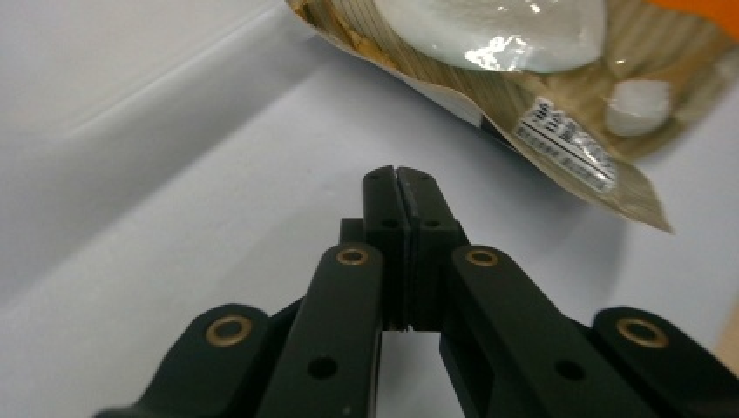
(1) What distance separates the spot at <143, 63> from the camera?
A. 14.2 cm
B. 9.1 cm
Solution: A. 14.2 cm
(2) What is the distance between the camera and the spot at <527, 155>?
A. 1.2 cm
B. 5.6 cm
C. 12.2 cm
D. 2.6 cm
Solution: C. 12.2 cm
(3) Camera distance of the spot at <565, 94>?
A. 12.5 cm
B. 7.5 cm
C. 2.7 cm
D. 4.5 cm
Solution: A. 12.5 cm
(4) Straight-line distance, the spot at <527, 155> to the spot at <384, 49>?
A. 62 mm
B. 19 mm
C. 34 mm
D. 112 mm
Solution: A. 62 mm
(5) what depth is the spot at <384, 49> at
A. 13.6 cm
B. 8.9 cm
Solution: A. 13.6 cm
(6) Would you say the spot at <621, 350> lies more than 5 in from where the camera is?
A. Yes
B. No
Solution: B. No
